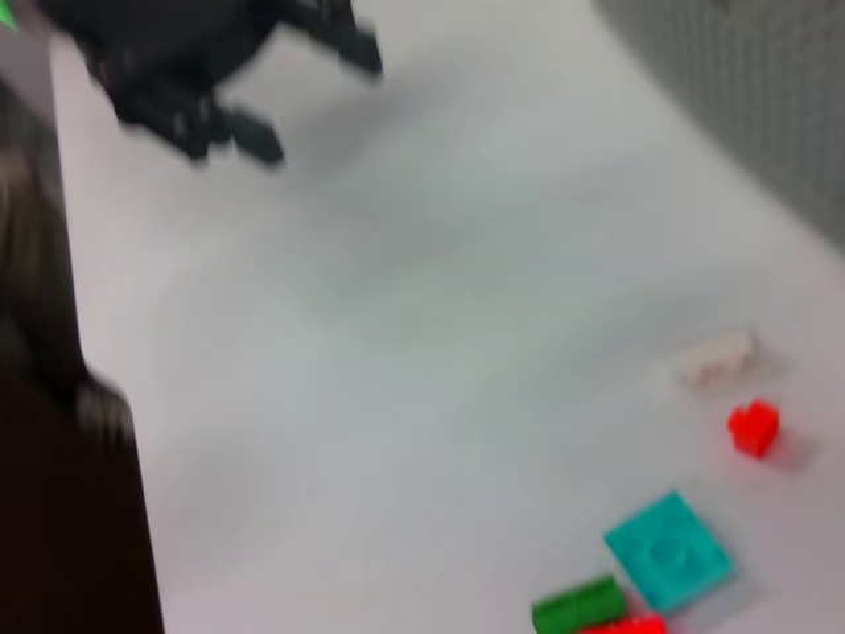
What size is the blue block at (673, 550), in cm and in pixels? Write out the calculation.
Actual size ~ 3.1 cm
Endpoints: (633, 579), (705, 529)
Size in pixels = sqrt((705 - 633)**2 + (579 - 529)**2) = 88 px
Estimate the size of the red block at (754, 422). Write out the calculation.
Actual size ~ 2.0 cm
Endpoints: (741, 450), (764, 403)
Size in pixels = sqrt((764 - 741)**2 + (450 - 403)**2) = 52 px
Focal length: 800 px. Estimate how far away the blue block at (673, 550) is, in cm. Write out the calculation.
Distance = focal length * actual size / size in pixels = 800 * 3.1 / 88 = 28.2 cm
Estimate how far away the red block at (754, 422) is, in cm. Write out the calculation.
Distance = focal length * actual size / size in pixels = 800 * 2.0 / 52 = 30.8 cm
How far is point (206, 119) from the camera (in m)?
0.317
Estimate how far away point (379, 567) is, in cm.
32.7
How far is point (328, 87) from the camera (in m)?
0.500
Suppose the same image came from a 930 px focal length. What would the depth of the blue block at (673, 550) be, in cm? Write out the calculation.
Distance = focal length * actual size / size in pixels = 930 * 3.1 / 88 = 32.8 cm
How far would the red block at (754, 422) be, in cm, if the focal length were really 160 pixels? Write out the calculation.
Distance = focal length * actual size / size in pixels = 160 * 2.0 / 52 = 6.2 cm
